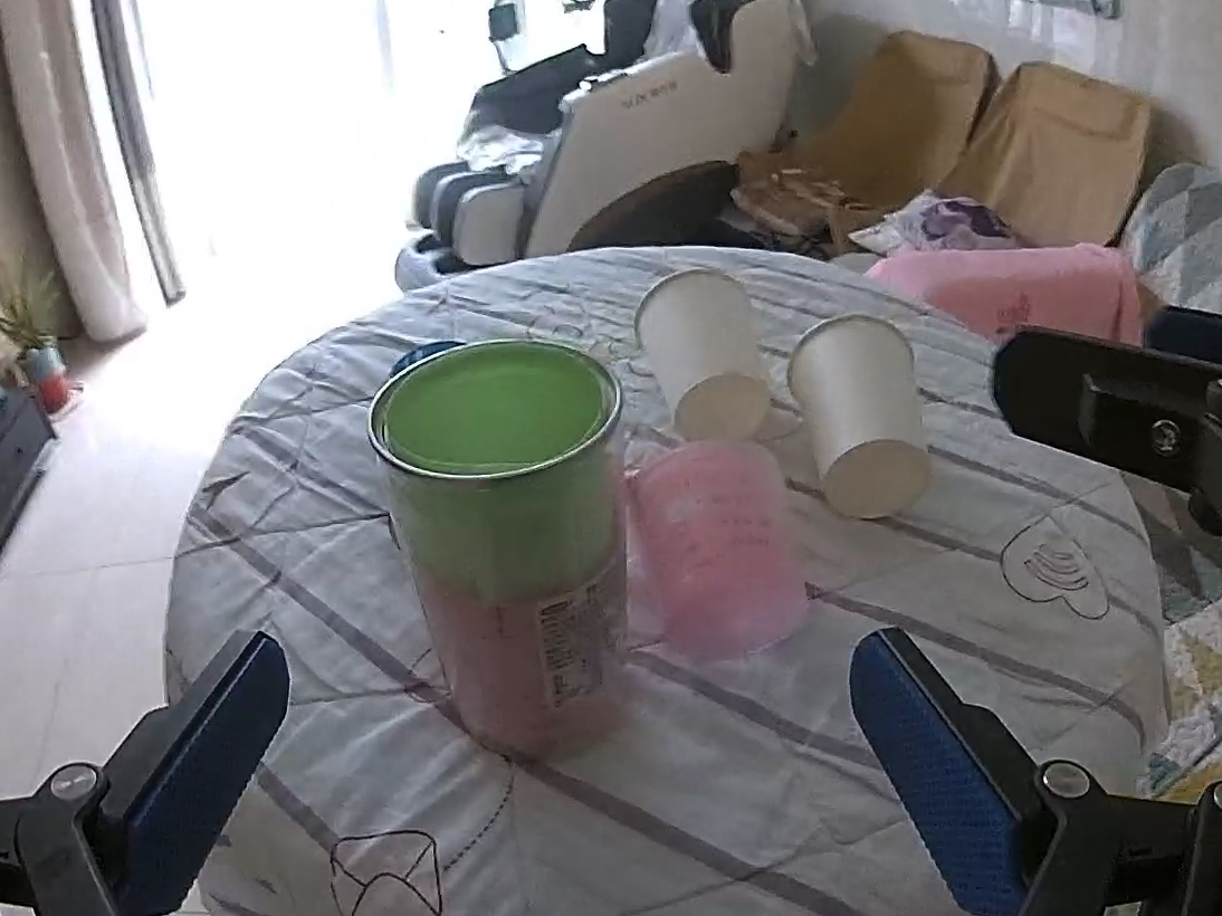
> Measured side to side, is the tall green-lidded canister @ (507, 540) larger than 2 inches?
Yes
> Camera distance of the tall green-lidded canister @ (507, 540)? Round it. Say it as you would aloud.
Seven inches
